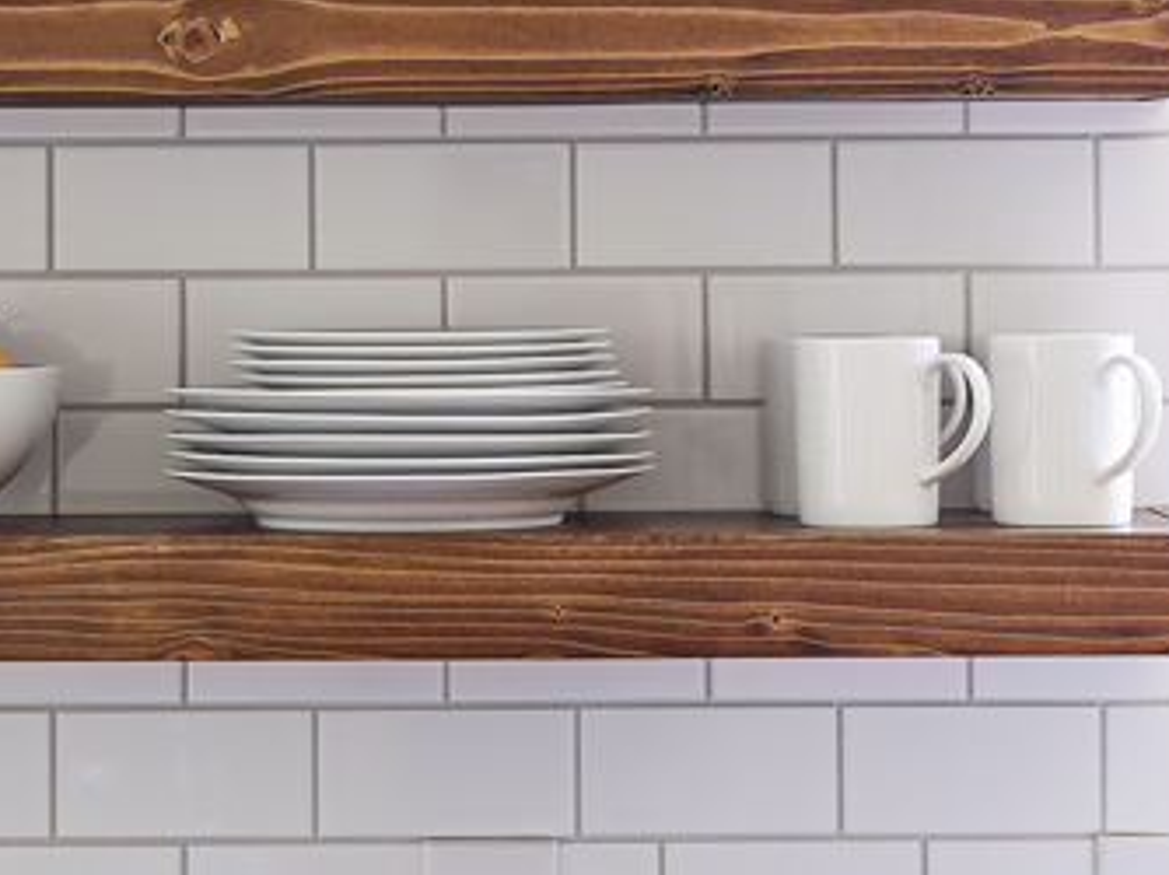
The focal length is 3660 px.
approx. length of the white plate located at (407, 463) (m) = 0.3
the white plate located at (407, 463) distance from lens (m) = 2.0
